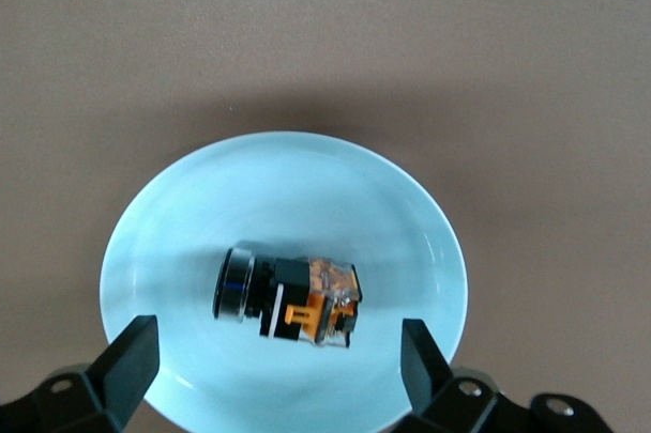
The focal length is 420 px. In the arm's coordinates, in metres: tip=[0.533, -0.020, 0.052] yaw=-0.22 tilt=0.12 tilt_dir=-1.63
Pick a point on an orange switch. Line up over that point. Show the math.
Orange switch: pixel (288, 299)
Spot straight below the gripper: (285, 297)
Offset right in the image ≈ 0.001 m
Offset up in the image ≈ -0.001 m
Image right, in the arm's axes = (cos(yaw), sin(yaw)) = (cos(-0.22), sin(-0.22)) = (0.976, -0.218)
Image up, in the arm's axes = (-sin(yaw), cos(yaw)) = (0.218, 0.976)
Move = offset right × image right + offset up × image up = 0.001 × (0.976, -0.218) + (-0.001) × (0.218, 0.976) = (0.001, -0.001) m
New position = tip + move = (0.533, -0.020) + (0.001, -0.001) = (0.534, -0.021) m
Length of the move = √(0.001² + (-0.001)²) = 0.001 m
Lined up already (within 0.02 m)? 0.001 < 0.02, so yes
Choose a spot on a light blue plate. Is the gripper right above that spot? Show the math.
Light blue plate: pixel (288, 194)
Spot straight below the gripper: (285, 297)
Offset right in the image ≈ 0.001 m
Offset up in the image ≈ 0.040 m
Image right, in the arm's axes = (cos(yaw), sin(yaw)) = (cos(-0.22), sin(-0.22)) = (0.976, -0.218)
Image up, in the arm's axes = (-sin(yaw), cos(yaw)) = (0.218, 0.976)
Move = offset right × image right + offset up × image up = 0.001 × (0.976, -0.218) + 0.040 × (0.218, 0.976) = (0.010, 0.039) m
New position = tip + move = (0.533, -0.020) + (0.010, 0.039) = (0.543, 0.019) m
Length of the move = √(0.010² + 0.039²) = 0.040 m
Lined up (within 0.02 m)? 0.040 ≥ 0.02, so no
